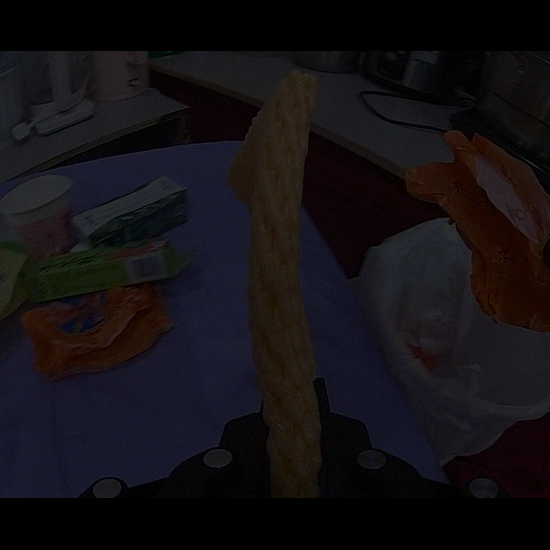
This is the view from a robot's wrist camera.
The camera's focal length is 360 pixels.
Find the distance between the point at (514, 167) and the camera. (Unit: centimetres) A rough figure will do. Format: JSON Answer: {"value_cm": 18}
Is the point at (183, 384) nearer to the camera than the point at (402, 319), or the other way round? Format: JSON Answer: {"value": "point at (183, 384)"}
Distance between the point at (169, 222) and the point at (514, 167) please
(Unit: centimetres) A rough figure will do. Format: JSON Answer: {"value_cm": 33}
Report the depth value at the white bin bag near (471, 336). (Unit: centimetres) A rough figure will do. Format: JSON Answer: {"value_cm": 46}
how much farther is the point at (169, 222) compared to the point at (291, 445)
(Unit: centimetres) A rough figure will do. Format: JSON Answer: {"value_cm": 31}
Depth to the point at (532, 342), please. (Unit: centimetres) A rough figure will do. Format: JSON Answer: {"value_cm": 36}
